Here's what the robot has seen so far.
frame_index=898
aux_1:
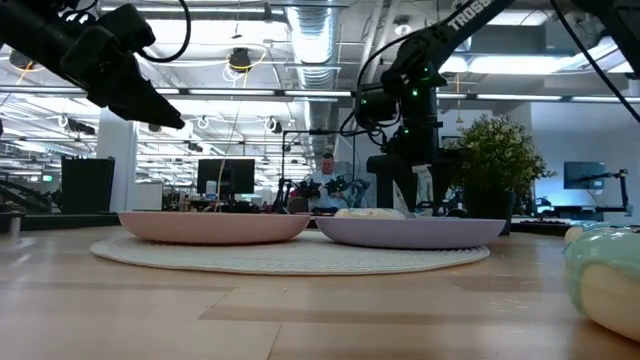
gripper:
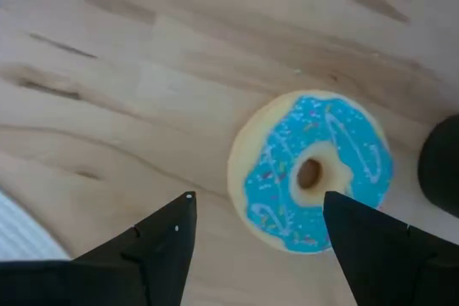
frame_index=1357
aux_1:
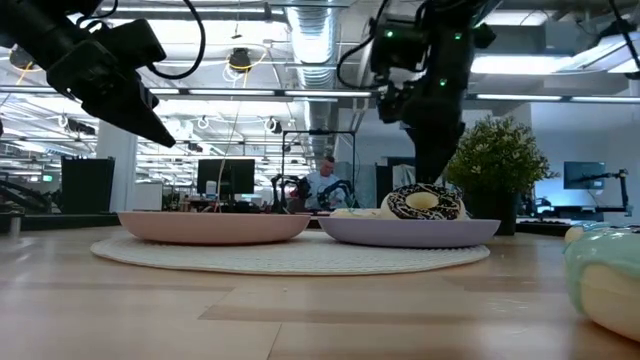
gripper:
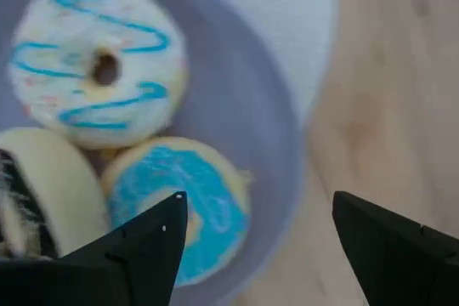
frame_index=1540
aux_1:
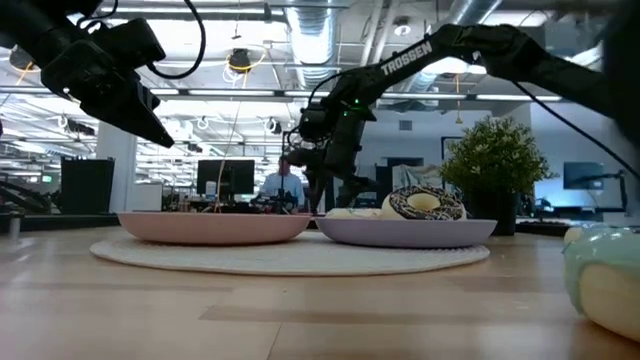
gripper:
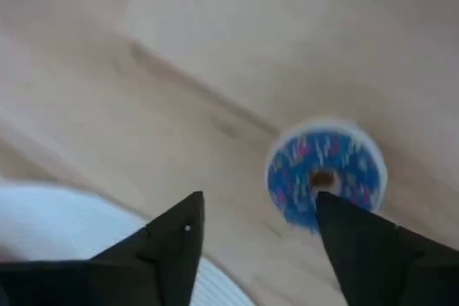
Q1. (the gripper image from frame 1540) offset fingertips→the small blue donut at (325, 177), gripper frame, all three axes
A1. Right 2.7 cm, then up 0.8 cm, then forward 0.6 cm

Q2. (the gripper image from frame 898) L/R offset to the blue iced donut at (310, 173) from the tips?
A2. Right 2.7 cm

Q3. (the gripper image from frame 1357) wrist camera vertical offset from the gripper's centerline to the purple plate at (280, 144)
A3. Up 0.7 cm

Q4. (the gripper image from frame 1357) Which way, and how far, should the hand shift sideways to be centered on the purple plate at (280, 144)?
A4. Right 1.5 cm

